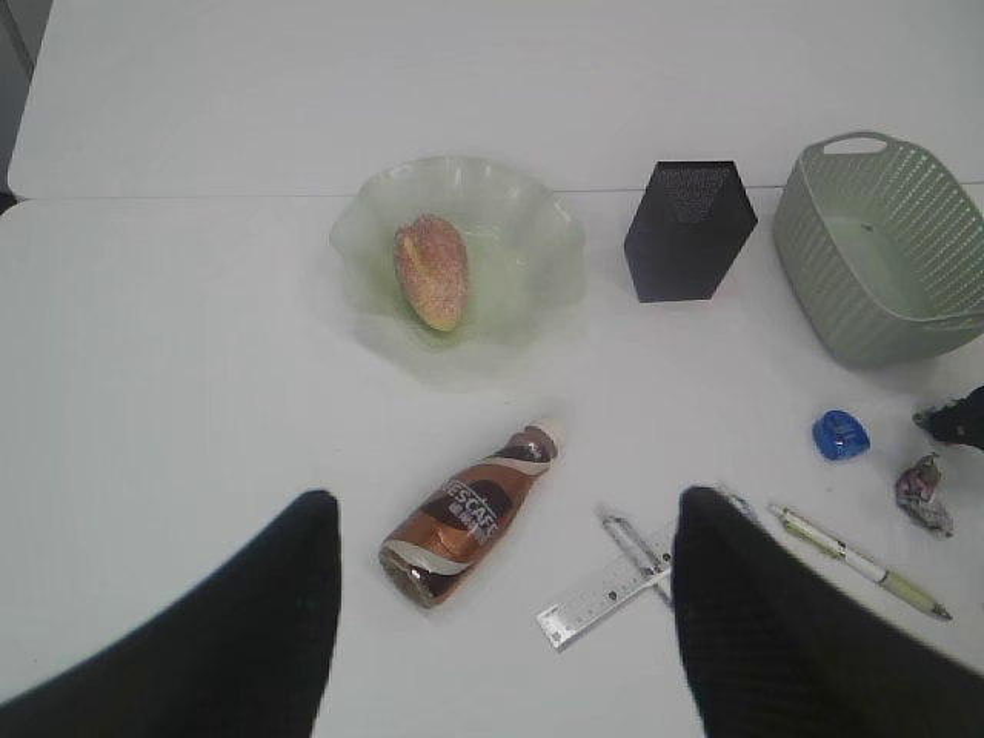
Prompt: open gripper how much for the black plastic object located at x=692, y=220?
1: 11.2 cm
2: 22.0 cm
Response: 1

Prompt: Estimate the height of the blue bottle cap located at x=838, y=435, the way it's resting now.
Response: 2.0 cm.

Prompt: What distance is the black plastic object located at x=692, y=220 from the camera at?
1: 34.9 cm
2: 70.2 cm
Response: 2

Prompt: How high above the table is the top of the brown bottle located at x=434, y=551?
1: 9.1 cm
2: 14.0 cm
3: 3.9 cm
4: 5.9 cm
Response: 4

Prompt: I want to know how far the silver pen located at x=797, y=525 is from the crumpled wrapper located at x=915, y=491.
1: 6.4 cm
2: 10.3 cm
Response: 2

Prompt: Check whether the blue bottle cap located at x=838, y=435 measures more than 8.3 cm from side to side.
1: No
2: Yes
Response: 1

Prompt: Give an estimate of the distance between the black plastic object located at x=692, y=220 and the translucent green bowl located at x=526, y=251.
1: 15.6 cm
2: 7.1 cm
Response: 1

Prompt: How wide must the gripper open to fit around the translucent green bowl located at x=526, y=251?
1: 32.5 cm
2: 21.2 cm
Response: 2

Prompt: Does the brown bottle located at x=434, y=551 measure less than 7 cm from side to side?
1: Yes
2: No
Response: 1

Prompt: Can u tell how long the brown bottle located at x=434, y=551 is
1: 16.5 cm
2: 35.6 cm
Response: 1

